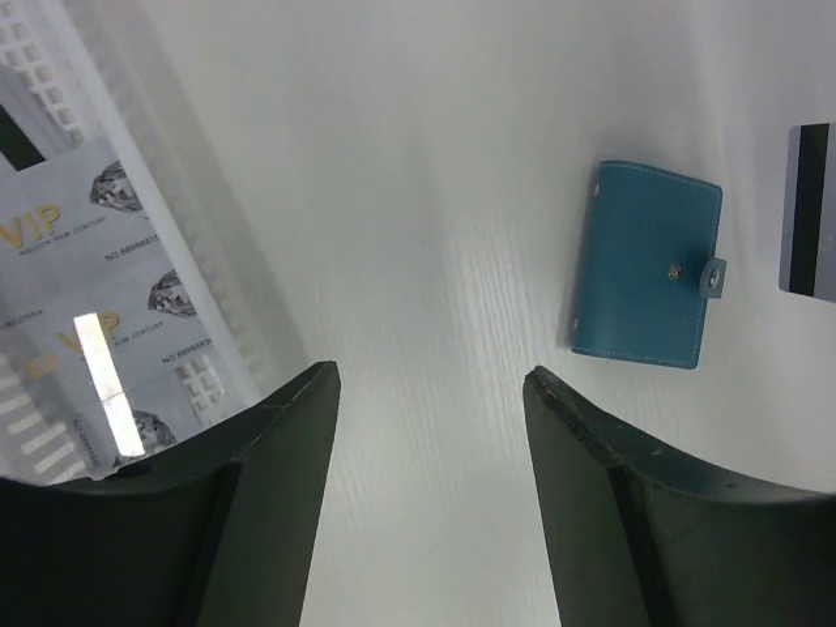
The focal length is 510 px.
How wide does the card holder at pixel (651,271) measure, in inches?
2.9

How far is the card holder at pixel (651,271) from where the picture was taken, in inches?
10.7

